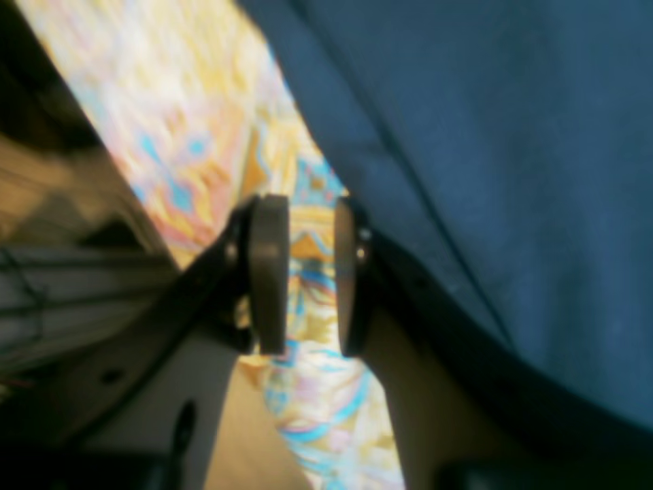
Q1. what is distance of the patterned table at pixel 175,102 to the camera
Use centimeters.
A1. I'd estimate 20.2 cm.

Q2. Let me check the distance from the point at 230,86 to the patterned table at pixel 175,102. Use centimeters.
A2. roughly 3.4 cm

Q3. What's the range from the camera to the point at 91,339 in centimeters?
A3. Depth: 24.9 cm.

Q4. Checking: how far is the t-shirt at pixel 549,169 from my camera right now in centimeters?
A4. 16.3 cm, roughly.

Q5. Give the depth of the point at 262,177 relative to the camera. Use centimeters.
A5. Somewhere near 19.2 cm.

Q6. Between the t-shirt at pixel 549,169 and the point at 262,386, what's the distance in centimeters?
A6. 16.6 cm

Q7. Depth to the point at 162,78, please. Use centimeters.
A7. 20.4 cm.

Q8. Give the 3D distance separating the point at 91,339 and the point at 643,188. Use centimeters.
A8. They're about 31.9 cm apart.

